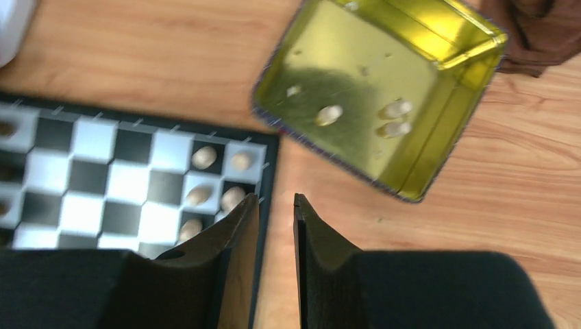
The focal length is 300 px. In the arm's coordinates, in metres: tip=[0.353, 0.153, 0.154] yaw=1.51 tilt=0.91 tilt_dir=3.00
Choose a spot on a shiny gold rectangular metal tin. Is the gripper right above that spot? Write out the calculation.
Shiny gold rectangular metal tin: at (414, 51)
Where the gripper would land: (266, 189)
Error right in the picture ≈ 0.148 m
Error up in the picture ≈ 0.137 m
Picture right, in the arm's axes = (cos(yaw), sin(yaw)) = (cos(1.51), sin(1.51)) = (0.061, 0.998)
Picture up, in the arm's axes = (-sin(yaw), cos(yaw)) = (-0.998, 0.061)
Move = error right × picture right + error up × picture up = 0.148 × (0.061, 0.998) + 0.137 × (-0.998, 0.061) = (-0.128, 0.156) m
Target = tip + move = (0.353, 0.153) + (-0.128, 0.156) = (0.225, 0.309) m
Length of the move = √((-0.128)² + 0.156²) = 0.202 m
Lined up (within 0.02 m)? 0.202 ≥ 0.02, so no
